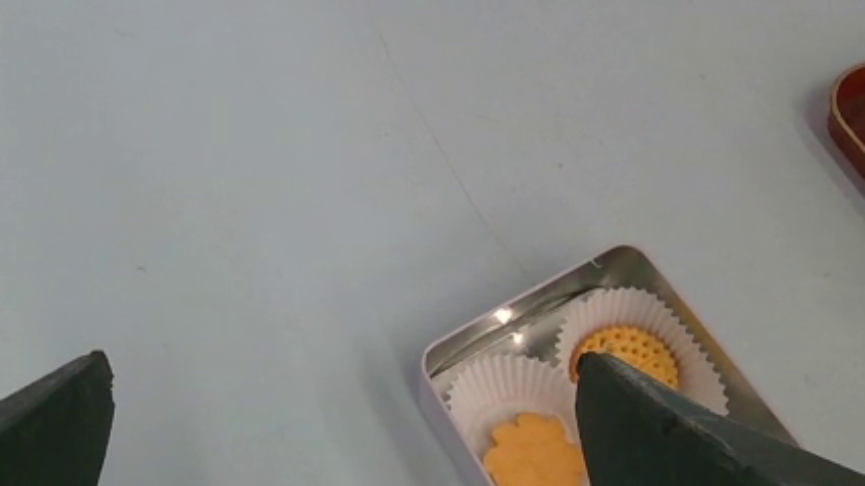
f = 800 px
(1) Suppose a haze effect is added that grows stronger toward the bottom of the picture; which of the flower-shaped orange cookie near (x=535, y=464) or the round dotted orange cookie near (x=639, y=348) looks hazier?
Solution: The flower-shaped orange cookie
(2) Which gripper side, left or right, should face away from the round dotted orange cookie near (x=639, y=348) for a sideways push, as the camera sees it?
Solution: Left
(3) If air were blown at the round dotted orange cookie near (x=639, y=348) from the outside inward toward the photo's middle, which way would the round dotted orange cookie near (x=639, y=348) be pushed, right or left?
Solution: Left
